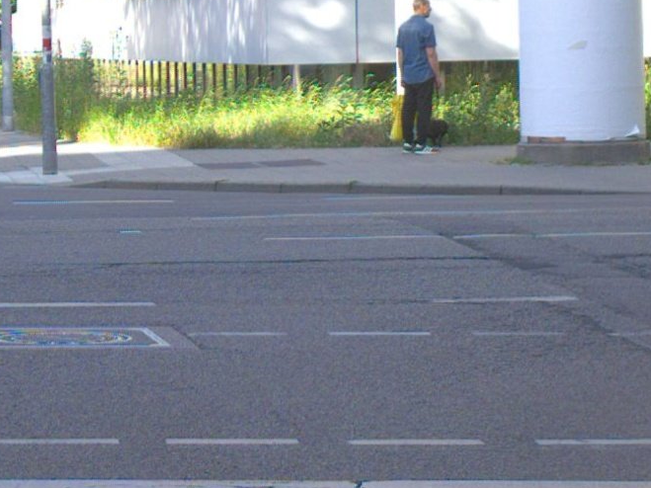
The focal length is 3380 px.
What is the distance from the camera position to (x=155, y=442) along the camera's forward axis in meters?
13.0

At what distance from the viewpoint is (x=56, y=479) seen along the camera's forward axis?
38.9 feet

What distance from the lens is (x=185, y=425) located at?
43.9 feet

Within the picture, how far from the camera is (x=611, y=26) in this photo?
36.2 meters

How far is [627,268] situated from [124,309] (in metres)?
4.22

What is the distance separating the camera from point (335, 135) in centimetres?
4067

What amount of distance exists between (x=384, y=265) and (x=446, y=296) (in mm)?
2492

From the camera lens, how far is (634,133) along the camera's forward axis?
36.3 meters

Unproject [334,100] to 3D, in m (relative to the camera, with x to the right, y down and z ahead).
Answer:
(0.11, -1.75, 41.65)

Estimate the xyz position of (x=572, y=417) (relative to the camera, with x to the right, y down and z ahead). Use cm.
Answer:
(100, 70, 1391)

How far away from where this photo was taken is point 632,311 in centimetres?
1856

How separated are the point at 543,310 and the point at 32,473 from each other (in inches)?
272

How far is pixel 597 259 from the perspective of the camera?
22.2 meters

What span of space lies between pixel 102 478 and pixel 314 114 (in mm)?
29419

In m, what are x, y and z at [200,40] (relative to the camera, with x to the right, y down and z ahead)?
(-2.16, -3.46, 58.06)

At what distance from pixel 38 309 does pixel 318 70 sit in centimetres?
2903

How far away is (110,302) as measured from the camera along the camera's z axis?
19.0 meters
